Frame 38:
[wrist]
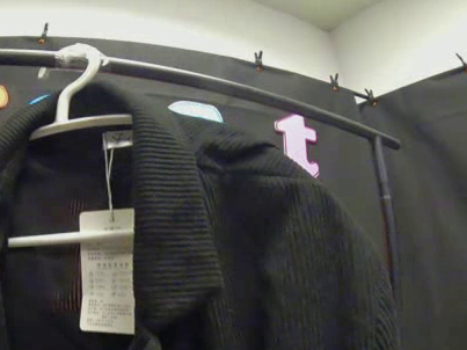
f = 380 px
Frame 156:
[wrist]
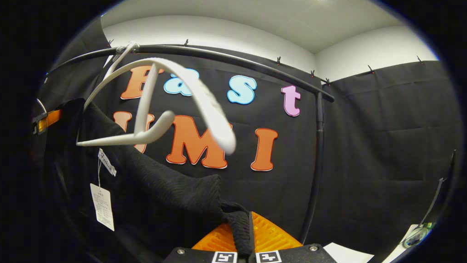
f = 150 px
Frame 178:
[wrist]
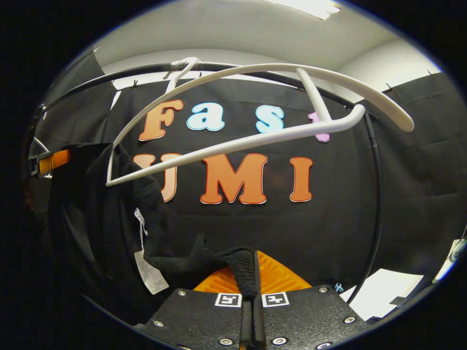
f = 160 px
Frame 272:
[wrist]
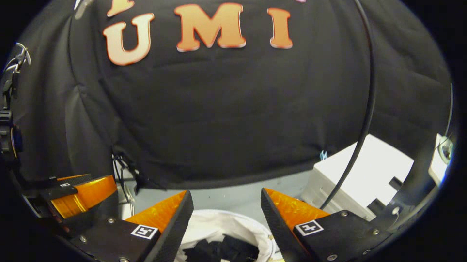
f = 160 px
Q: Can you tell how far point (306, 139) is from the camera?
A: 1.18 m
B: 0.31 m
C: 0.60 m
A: A
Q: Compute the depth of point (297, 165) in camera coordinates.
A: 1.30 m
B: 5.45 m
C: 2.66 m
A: A
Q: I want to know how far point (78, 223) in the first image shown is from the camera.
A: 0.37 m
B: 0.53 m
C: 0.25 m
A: C
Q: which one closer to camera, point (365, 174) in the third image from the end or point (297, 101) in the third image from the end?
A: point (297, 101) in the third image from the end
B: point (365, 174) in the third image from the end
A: B
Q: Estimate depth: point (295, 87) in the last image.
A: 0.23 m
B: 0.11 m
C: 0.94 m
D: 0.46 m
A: C
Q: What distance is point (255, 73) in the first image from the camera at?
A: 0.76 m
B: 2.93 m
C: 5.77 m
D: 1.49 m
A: D
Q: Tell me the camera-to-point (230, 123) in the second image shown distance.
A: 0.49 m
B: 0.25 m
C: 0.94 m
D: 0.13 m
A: C
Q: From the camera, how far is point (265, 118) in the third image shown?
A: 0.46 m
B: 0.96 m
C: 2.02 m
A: B
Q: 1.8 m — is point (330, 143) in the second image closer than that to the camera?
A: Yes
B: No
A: A
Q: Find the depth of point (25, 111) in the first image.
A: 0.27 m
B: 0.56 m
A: A
